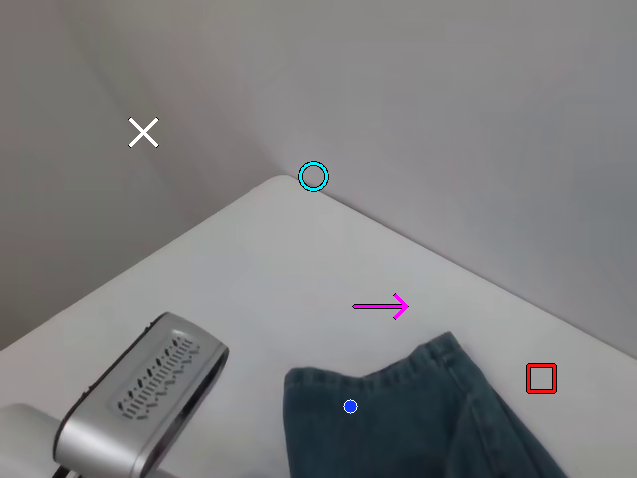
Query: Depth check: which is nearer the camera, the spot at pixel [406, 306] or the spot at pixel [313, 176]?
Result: The spot at pixel [406, 306].
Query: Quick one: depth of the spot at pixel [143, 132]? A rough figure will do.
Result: 1.47 m.
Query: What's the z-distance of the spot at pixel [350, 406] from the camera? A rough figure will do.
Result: 0.53 m.
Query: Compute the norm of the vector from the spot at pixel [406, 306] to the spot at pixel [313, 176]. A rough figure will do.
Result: 0.27 m.
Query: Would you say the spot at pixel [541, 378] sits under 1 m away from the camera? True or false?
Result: True.
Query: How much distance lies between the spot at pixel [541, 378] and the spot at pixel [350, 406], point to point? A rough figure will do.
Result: 0.16 m.
